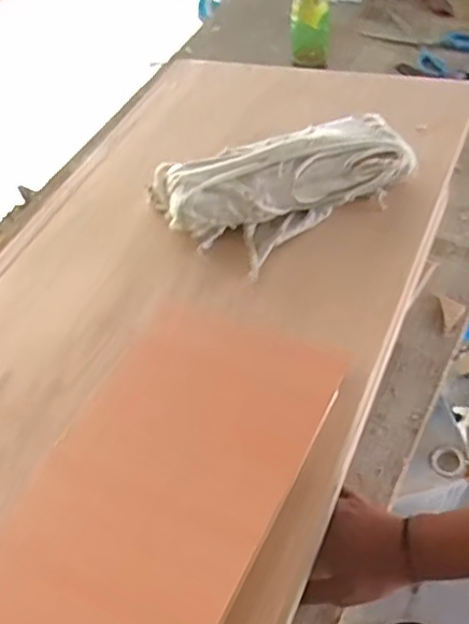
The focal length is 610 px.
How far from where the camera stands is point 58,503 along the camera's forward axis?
0.360 meters

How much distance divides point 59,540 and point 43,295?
241mm

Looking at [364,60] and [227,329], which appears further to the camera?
[364,60]

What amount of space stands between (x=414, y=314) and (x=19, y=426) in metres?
0.462

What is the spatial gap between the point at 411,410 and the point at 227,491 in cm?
35.6

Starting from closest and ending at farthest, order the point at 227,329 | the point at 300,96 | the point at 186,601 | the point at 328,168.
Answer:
the point at 186,601 < the point at 227,329 < the point at 328,168 < the point at 300,96

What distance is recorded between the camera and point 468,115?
0.578 meters

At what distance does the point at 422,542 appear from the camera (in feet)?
1.643

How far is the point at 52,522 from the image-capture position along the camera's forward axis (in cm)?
35.2

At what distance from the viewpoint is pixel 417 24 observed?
1047mm

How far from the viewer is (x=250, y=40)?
1039mm

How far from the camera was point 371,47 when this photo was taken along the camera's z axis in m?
1.018

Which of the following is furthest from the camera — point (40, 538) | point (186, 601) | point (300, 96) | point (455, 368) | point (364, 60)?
point (455, 368)

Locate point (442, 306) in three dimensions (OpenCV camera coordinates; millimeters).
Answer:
(247, -6, 716)

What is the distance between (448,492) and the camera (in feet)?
3.549

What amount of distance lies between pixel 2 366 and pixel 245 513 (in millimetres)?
237

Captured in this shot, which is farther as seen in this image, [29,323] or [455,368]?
[455,368]

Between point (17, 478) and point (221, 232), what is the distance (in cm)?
24.9

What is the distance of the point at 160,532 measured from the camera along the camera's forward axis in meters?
0.333

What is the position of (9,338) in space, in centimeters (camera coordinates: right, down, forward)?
(-17.9, 2.2, 49.6)

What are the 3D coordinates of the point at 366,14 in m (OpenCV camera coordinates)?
(0.231, -0.518, 1.094)

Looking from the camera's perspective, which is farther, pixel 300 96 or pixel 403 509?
pixel 403 509
